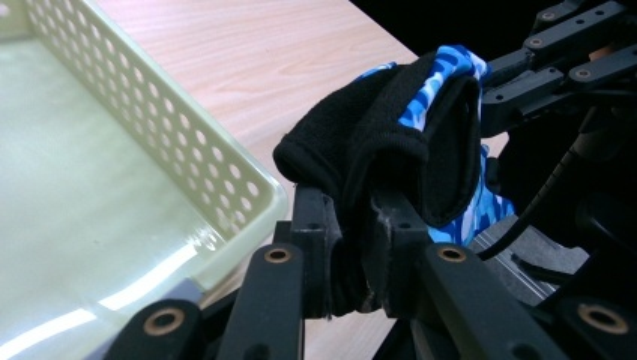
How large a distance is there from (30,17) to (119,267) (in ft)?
0.729

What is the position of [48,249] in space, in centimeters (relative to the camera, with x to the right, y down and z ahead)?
(-15.9, 4.1, 19.0)

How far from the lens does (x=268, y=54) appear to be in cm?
38.9

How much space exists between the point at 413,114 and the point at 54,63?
1.012ft

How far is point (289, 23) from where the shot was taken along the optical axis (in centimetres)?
45.3

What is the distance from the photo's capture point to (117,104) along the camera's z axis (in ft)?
0.782

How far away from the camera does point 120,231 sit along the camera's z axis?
211 mm

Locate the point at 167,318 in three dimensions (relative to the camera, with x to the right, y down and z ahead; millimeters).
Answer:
(-26, 24, 57)

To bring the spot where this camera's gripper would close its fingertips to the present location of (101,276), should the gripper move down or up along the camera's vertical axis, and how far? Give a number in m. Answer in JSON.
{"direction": "down", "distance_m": 0.050}

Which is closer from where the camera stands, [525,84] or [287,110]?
[525,84]

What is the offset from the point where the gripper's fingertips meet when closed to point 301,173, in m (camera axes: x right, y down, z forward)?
(-0.015, -0.010, -0.016)

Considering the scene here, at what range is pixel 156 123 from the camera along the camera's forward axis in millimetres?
218

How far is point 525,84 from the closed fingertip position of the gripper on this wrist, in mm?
98

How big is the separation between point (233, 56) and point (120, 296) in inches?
10.62

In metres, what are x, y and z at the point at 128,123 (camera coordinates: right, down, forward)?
(-0.143, -0.043, 0.244)

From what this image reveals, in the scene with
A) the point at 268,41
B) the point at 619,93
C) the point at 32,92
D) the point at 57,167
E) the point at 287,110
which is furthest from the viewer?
the point at 268,41

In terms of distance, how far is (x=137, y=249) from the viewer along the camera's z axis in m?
0.209

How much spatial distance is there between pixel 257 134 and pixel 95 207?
14.4cm

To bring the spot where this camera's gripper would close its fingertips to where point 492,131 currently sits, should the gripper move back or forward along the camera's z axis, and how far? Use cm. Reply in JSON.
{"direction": "forward", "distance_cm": 3.6}

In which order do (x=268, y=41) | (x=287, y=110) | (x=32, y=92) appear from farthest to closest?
(x=268, y=41) → (x=287, y=110) → (x=32, y=92)

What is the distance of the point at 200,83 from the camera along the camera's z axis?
318mm

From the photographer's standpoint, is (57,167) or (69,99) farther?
(69,99)

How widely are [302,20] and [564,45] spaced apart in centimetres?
38.3

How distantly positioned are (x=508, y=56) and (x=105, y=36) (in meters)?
0.234

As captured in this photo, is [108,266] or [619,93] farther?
[108,266]

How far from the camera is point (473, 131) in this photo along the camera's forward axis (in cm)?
11.5

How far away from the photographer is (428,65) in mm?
108
